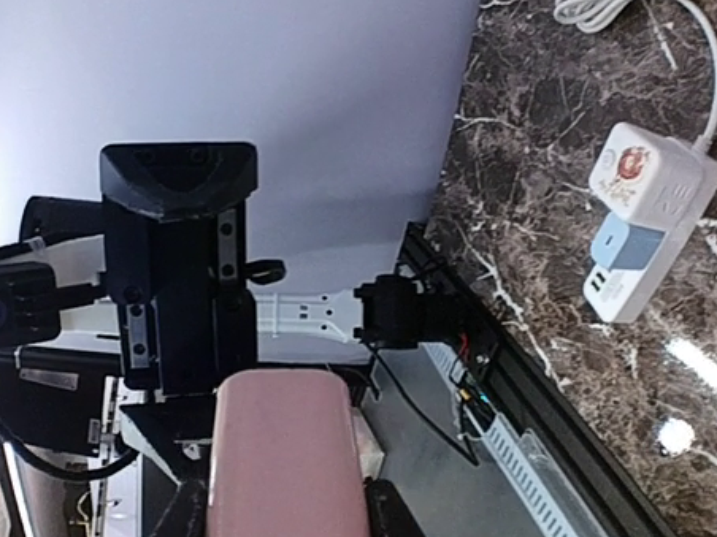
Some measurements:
Q1. The point at [509, 111] to the point at [226, 175], how far? Report lengths in inches.
A1. 20.1 inches

Q2. Next: the point at [606, 187] or the point at [226, 175], which is closer to the camera?
A2. the point at [226, 175]

Q3. Range to the point at [509, 111]? Report lengths in inches.
A3. 24.6 inches

